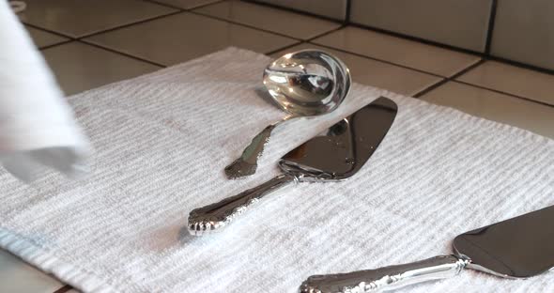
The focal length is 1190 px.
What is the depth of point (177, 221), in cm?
82.9
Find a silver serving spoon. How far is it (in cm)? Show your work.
Pixel: (297, 96)
Opposite edges: (227, 177), (332, 55)
Apparent span = √((332 - 227)² + (177 - 55)²) = 161 px
Real span ≈ 13.7 cm
Distance = focal length × real span / apparent span = 1190 × 13.7 / 161 = 101.3 cm
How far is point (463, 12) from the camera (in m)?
1.177
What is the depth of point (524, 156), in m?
0.930
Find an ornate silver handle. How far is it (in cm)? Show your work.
Pixel: (232, 207)
Opposite edges: (189, 229), (293, 176)
Apparent span = √((293 - 189)² + (229 - 176)²) = 117 px
Real span ≈ 8.1 cm
Distance = focal length × real span / apparent span = 1190 × 8.1 / 117 = 82.4 cm
